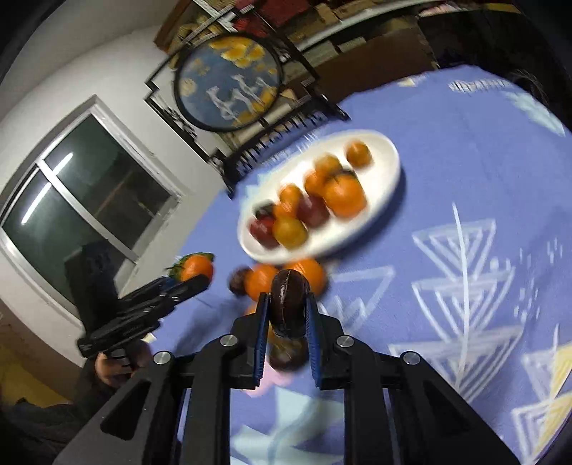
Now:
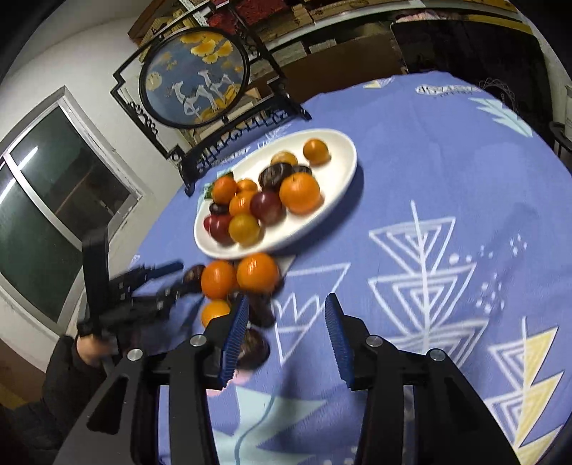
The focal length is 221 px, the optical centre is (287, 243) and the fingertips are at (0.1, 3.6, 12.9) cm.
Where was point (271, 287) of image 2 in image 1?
[317, 291]
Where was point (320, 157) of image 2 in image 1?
[362, 160]
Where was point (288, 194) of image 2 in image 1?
[332, 197]
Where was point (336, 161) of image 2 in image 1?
[378, 164]
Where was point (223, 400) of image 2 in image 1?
[262, 400]
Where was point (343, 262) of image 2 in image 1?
[386, 266]
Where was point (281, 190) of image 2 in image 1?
[325, 193]
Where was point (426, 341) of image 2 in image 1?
[464, 349]
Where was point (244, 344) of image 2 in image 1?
[286, 347]
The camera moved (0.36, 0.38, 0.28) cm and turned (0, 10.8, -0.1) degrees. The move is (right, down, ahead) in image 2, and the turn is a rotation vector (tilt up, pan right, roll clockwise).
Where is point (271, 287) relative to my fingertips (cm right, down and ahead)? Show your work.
Match in image 1: (317, 291)
Lens distortion: small
With the camera's turn undone = (317, 291) rotated by (0, -10.8, 0.1) degrees = (275, 291)
Parallax in x = 275 − 271 = 4 px, too small to triangulate
Depth by eye ≈ 20.3 cm
Right of the camera = (x − centre x) × depth / focal length = (271 − 287) × 20.3 / 221 = -1.5 cm
Down from the camera = (y − centre y) × depth / focal length = (287 − 243) × 20.3 / 221 = 4.0 cm
Offset = (right, down, depth) − fingertips = (-1.5, 4.0, 20.3) − (0.1, 3.6, 12.9) = (-1.6, 0.4, 7.4) cm
Between the fingers? no
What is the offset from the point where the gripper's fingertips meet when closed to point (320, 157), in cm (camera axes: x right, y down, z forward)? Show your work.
Match in image 1: (362, 160)
Lens distortion: small
With the camera's turn undone = (362, 160) rotated by (0, -10.8, 0.1) degrees = (318, 164)
Parallax in y = 164 − 157 = 7 px, too small to triangulate
Depth by eye ≈ 29.3 cm
Right of the camera ≈ 4.6 cm
Down from the camera ≈ -12.2 cm
Offset = (right, down, depth) − fingertips = (4.6, -12.2, 29.3) − (0.1, 3.6, 12.9) = (4.5, -15.8, 16.4) cm
Between the fingers? no
